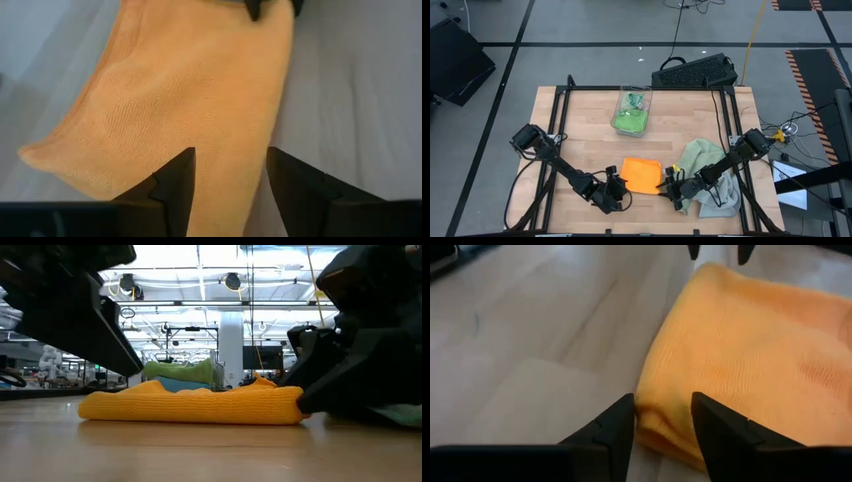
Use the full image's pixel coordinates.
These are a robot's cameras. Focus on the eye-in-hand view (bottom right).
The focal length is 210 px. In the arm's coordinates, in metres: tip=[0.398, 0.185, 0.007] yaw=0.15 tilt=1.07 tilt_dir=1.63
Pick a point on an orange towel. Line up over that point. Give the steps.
Orange towel: pixel (752, 357)
Spot straight below the gripper: (663, 400)
Offset right in the image: about 0.073 m
Offset up in the image: about 0.049 m
Image right, in the arm's axes = (cos(yaw), sin(yaw)) = (cos(0.15), sin(0.15)) = (0.989, 0.149)
Image up, in the arm's axes = (-sin(yaw), cos(yaw)) = (-0.149, 0.989)
Move = offset right * image right + offset up * image up = 0.073 * (0.989, 0.149) + 0.049 * (-0.149, 0.989) = (0.065, 0.059) m
New position = tip + move = (0.398, 0.185) + (0.065, 0.059) = (0.463, 0.244) m
Length of the move = sqrt(0.065^2 + 0.059^2) = 0.088 m
Lined up before moving (within 0.02 m)? 0.088 >= 0.02, so no
